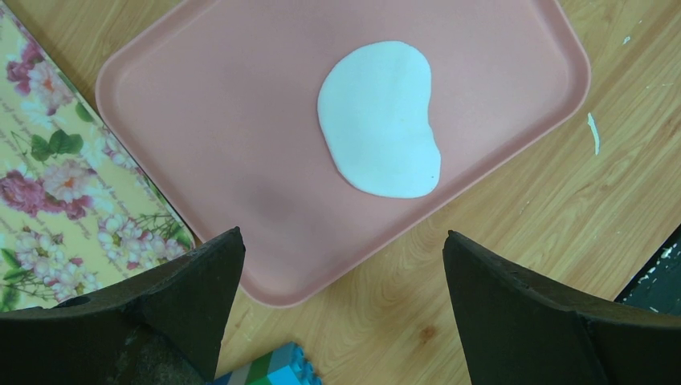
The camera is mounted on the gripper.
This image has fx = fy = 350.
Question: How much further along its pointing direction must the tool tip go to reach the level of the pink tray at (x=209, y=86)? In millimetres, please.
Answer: 138 millimeters

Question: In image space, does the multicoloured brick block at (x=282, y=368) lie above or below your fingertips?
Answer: below

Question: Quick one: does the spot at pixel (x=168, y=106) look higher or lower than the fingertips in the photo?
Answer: higher

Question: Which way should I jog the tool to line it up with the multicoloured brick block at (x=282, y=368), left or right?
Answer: left

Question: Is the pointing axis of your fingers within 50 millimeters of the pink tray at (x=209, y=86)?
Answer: no

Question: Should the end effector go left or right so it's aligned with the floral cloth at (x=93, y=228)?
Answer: left

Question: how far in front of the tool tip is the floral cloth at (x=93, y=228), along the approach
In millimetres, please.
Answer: 65 millimeters

